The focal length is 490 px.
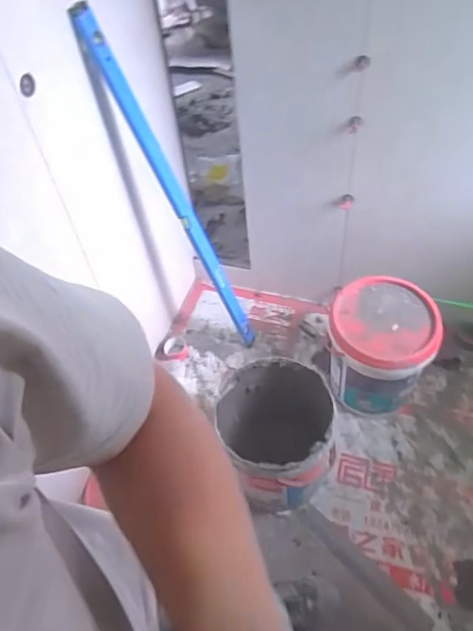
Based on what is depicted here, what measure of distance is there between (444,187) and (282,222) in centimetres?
54.5

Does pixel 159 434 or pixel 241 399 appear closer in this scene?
pixel 159 434

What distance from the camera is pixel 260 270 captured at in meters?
1.871

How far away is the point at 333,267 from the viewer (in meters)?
1.735

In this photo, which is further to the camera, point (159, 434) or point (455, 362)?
point (455, 362)

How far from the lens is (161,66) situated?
202.1cm

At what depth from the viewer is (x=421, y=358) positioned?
1299 mm

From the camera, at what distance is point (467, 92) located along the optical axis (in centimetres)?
118.9

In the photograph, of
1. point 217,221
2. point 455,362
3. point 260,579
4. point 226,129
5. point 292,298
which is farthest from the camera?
point 226,129

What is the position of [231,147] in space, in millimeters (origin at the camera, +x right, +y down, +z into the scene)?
(-24, -847, 2437)

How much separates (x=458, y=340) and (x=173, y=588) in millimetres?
1564

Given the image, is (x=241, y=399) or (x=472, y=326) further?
(x=472, y=326)

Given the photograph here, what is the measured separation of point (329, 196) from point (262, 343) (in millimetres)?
581

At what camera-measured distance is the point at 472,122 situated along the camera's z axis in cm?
125.2

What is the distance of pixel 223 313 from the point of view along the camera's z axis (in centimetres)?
191.7

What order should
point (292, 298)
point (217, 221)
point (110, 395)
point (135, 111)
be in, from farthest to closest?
point (217, 221) → point (292, 298) → point (135, 111) → point (110, 395)

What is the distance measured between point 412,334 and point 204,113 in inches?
76.82

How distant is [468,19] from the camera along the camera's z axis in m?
1.035

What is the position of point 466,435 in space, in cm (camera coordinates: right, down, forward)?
(70.0, 36.2, 151.5)

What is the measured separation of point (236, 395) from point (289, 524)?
1.248 ft

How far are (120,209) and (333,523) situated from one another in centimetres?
109.0

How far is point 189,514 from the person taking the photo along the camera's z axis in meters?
0.335

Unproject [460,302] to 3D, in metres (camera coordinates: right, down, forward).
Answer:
(0.745, -0.045, 1.614)
